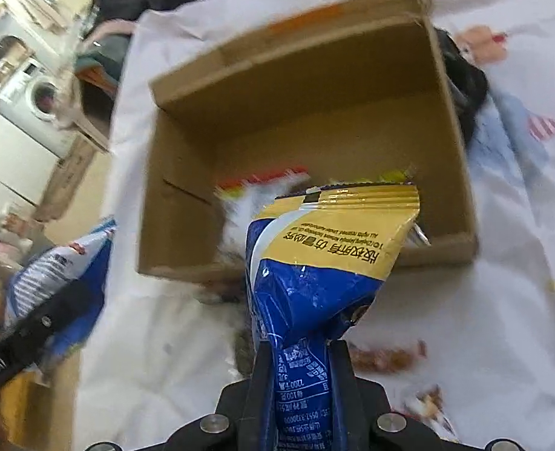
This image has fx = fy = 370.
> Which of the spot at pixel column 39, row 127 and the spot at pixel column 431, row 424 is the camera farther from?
The spot at pixel column 39, row 127.
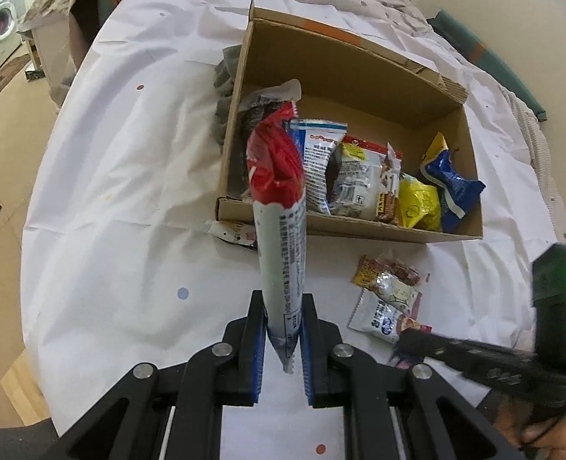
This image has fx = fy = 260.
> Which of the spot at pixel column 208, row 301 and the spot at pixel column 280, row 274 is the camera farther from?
The spot at pixel column 208, row 301.
